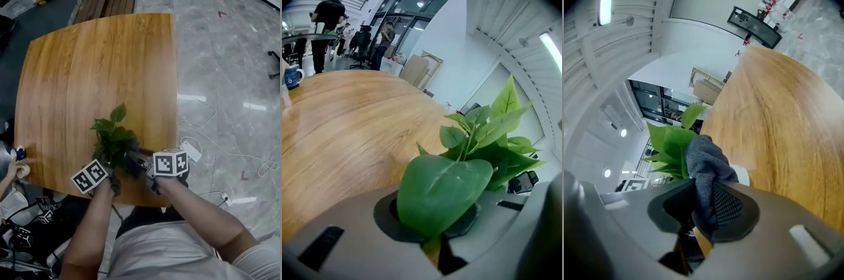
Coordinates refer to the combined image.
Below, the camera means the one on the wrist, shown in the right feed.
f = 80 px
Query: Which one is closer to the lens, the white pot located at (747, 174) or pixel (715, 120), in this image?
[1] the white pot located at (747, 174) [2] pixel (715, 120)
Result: [1] the white pot located at (747, 174)
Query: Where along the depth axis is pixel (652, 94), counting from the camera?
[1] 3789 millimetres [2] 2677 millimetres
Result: [1] 3789 millimetres
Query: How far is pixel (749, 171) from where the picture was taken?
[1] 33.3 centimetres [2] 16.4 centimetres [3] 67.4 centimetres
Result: [2] 16.4 centimetres
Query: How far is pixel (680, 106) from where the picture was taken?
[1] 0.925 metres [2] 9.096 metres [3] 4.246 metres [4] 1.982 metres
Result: [3] 4.246 metres
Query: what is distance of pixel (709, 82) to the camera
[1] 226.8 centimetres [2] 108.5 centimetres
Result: [1] 226.8 centimetres
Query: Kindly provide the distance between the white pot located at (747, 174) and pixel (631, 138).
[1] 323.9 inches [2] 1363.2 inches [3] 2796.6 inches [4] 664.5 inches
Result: [1] 323.9 inches
